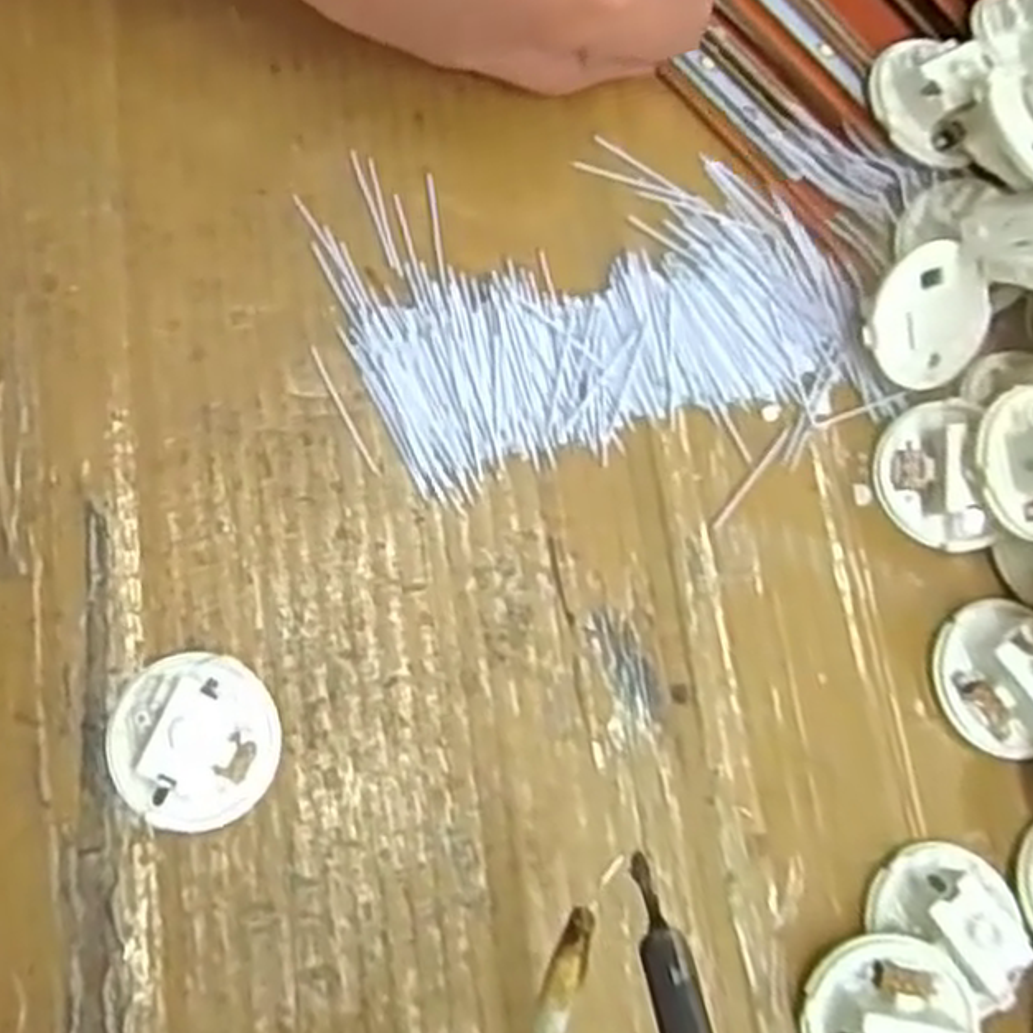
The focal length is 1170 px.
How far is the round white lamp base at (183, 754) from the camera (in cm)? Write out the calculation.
Edge pixels: (193, 651), (193, 835)
Physical size: about 4.2 cm
Size in pixels = 835 - 651 = 184 px
Depth = focal length * physical size / size in pixels = 1170 * 4.2 / 184 = 26.7 cm
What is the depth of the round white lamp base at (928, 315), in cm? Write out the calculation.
Edge pixels: (927, 242), (927, 391)
Physical size: about 3.9 cm
Size in pixels = 391 - 242 = 149 px
Depth = focal length * physical size / size in pixels = 1170 * 3.9 / 149 = 30.6 cm
